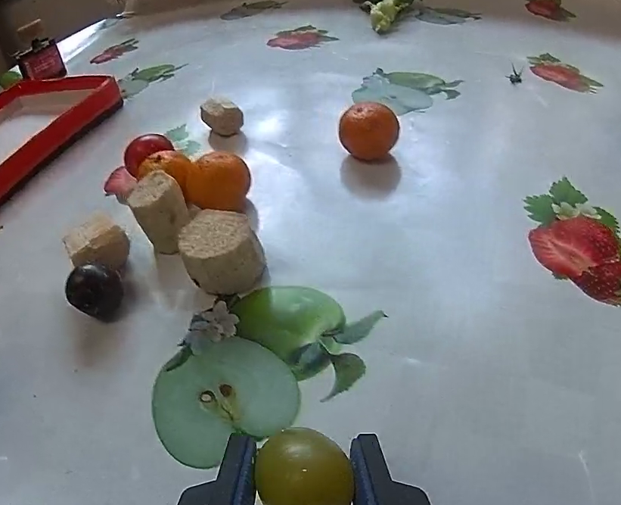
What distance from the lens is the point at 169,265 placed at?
22.7 cm

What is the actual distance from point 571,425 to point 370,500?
0.348ft

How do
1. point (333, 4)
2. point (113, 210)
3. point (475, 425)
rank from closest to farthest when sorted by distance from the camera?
point (475, 425), point (113, 210), point (333, 4)

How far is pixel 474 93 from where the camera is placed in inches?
13.34

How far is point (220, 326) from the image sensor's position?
0.641 feet

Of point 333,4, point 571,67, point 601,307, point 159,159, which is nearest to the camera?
point 601,307

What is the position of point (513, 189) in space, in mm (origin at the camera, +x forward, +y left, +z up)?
(246, -114, 39)

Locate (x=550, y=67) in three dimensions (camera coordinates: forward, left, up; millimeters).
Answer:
(383, -228, 186)

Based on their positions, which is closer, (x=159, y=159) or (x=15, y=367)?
(x=15, y=367)

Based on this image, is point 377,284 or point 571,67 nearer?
point 377,284

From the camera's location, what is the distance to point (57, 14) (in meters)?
1.623

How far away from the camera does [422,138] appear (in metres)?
0.290

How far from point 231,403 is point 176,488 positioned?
3.9 cm

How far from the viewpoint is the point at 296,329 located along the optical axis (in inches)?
7.51

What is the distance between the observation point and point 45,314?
213 mm

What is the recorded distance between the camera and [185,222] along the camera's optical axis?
0.749 ft

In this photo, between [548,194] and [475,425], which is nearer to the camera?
[475,425]

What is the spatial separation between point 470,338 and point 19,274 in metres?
0.247

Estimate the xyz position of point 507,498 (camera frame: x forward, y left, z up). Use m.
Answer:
(0.130, -0.067, -0.079)

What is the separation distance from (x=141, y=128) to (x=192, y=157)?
0.272ft

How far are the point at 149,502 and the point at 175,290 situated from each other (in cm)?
10.2

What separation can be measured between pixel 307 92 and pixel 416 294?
0.218 m

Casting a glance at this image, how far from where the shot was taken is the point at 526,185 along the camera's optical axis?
0.817 feet
